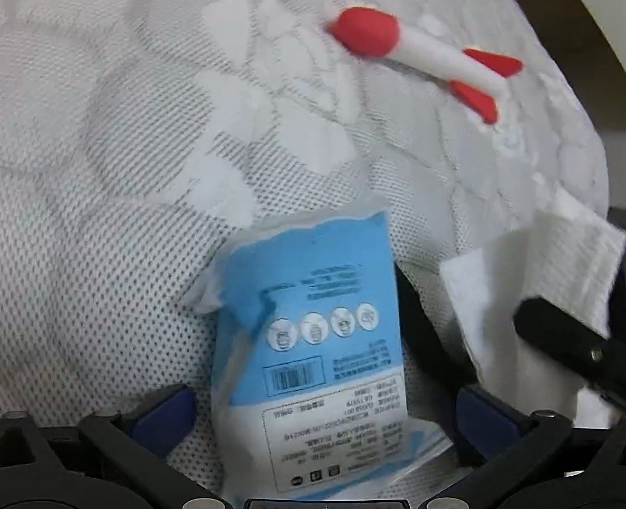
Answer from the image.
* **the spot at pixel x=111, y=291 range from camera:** 14 cm
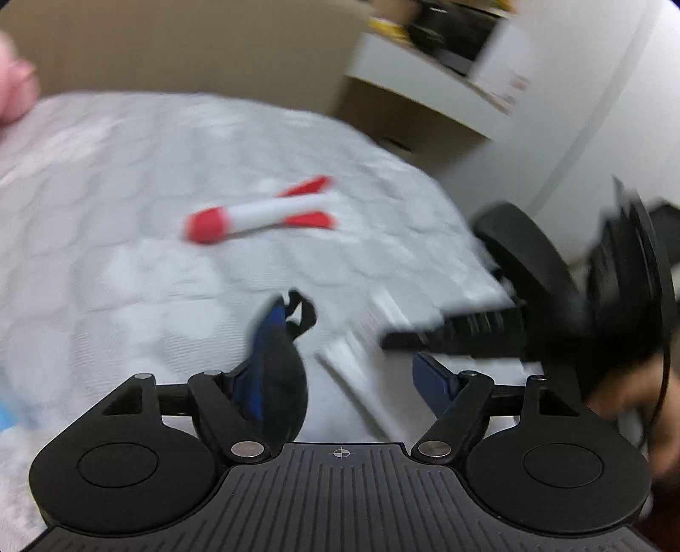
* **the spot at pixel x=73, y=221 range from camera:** 23 cm
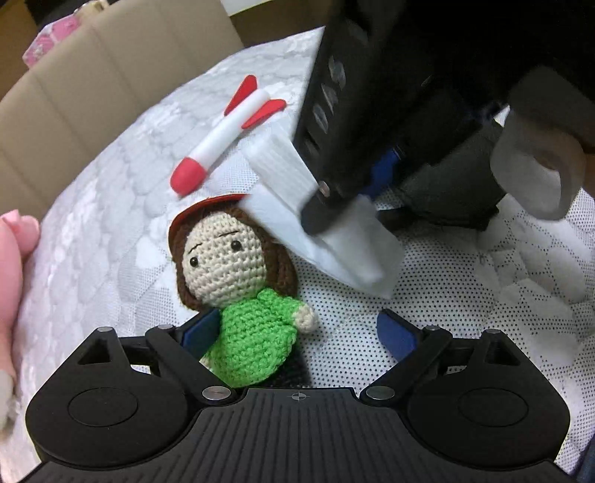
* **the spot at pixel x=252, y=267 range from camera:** 13 cm
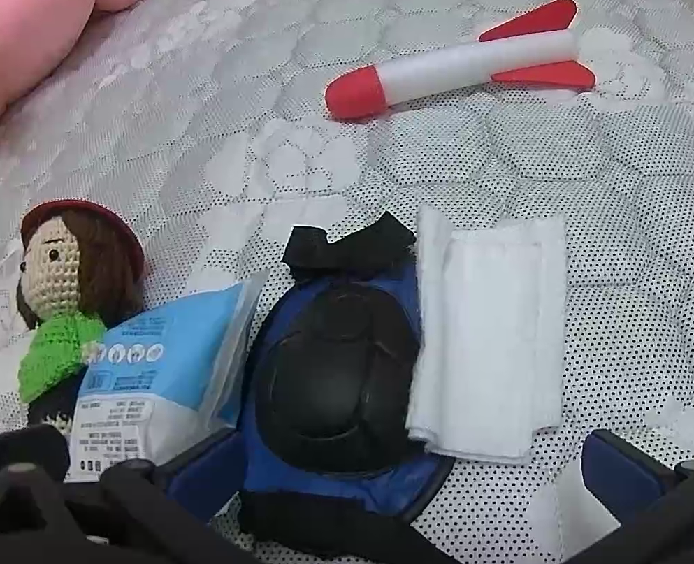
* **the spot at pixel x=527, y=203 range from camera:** 26 cm
